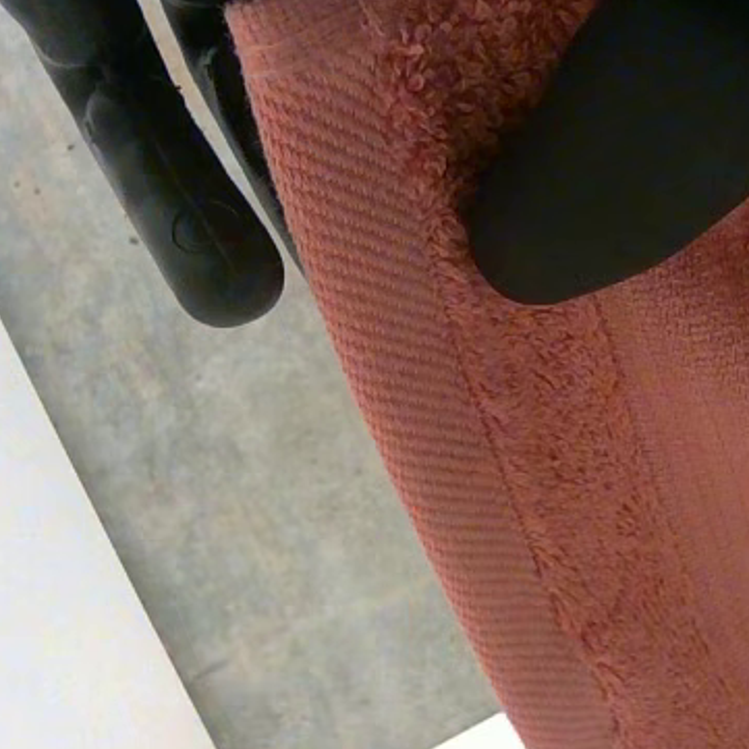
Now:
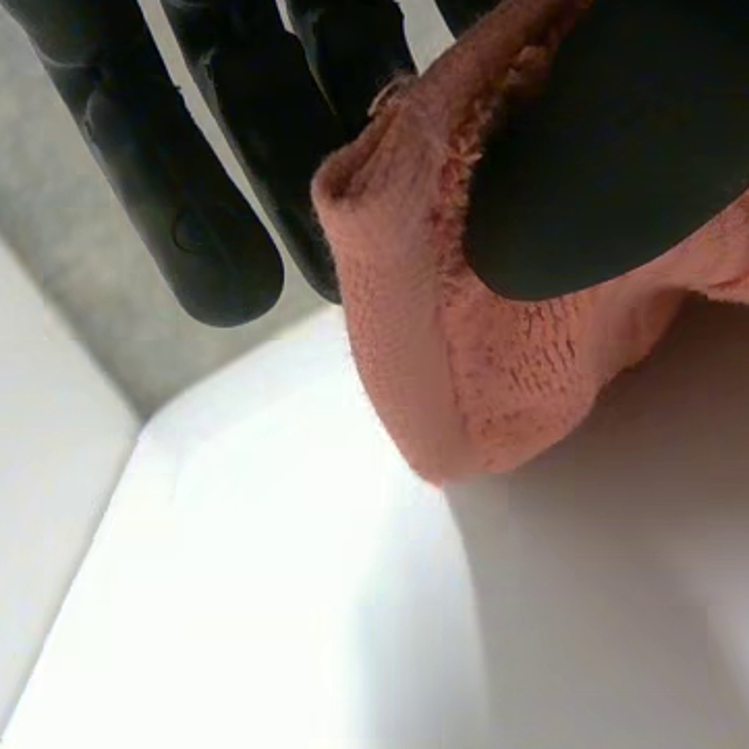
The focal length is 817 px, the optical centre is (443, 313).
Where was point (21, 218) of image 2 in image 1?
[181, 614]
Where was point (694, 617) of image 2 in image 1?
out of view
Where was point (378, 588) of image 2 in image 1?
out of view
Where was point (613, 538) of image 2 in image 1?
out of view
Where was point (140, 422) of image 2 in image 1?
out of view
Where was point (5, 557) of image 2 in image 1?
out of view
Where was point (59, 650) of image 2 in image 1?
out of view
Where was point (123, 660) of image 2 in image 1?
out of view
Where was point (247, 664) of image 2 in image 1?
out of view
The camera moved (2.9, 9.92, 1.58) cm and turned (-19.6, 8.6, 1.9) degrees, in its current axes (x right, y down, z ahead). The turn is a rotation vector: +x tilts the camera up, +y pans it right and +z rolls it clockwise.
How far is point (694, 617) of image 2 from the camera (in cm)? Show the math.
In image 1: out of view, so can't triangulate
Depth ~ 23.1 cm
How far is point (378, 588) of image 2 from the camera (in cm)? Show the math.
In image 1: out of view, so can't triangulate
Depth ~ 31.7 cm
